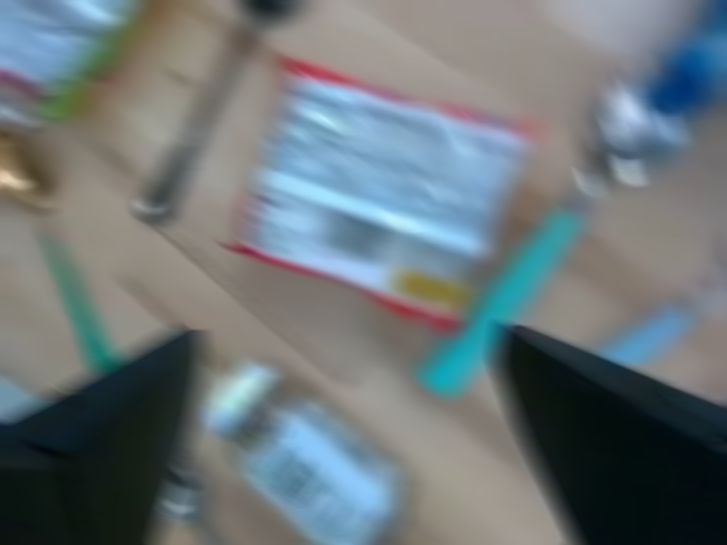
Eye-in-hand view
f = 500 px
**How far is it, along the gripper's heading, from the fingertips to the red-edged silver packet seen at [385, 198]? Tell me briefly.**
14.3 cm forward.

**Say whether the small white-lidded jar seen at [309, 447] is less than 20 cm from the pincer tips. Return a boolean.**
true

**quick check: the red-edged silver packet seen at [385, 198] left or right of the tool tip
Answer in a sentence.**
The answer is right.

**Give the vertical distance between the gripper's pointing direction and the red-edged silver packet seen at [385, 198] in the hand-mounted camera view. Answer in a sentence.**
Shift 0.4 cm up to line up.

